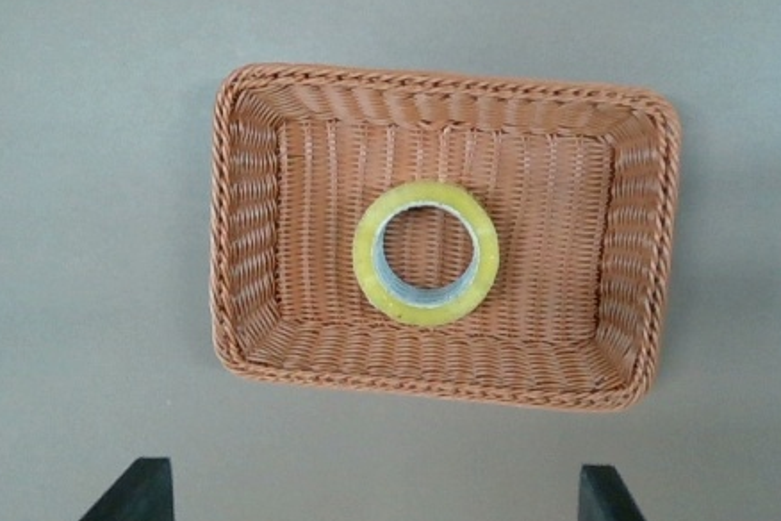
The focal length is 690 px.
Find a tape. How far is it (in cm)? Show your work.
Position in the image: (377, 263)
Edges: (353, 253), (498, 253)
Apparent span = 498 - 353 = 145 px
Actual span: about 11.2 cm
Depth = focal length * actual span / apparent span = 690 * 11.2 / 145 = 53.3 cm
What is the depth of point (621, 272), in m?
0.55
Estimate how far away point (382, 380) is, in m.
0.54
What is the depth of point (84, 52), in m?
0.58
